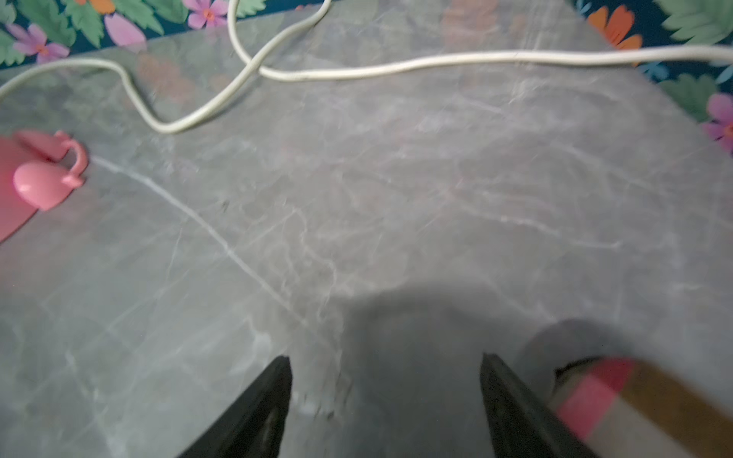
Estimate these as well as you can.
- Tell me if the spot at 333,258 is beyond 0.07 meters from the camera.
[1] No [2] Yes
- [2] Yes
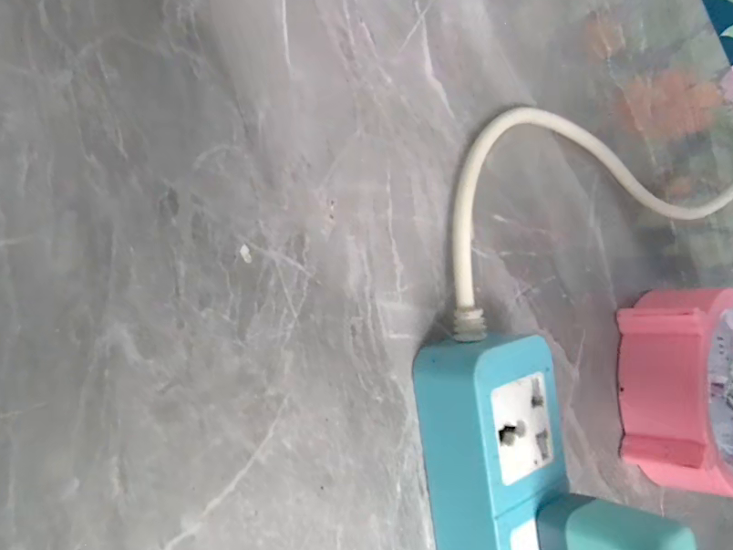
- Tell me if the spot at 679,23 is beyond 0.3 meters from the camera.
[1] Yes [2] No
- [1] Yes
